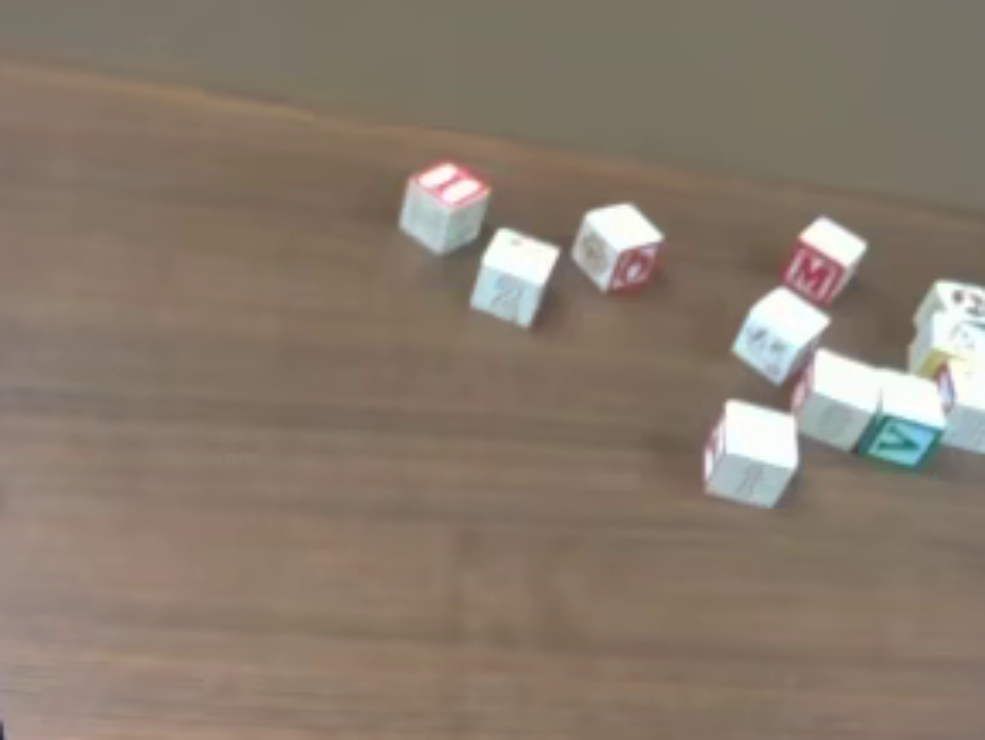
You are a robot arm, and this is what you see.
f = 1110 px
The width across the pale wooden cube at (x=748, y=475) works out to 3.7 cm.
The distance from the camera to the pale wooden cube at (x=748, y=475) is 45.9 cm.
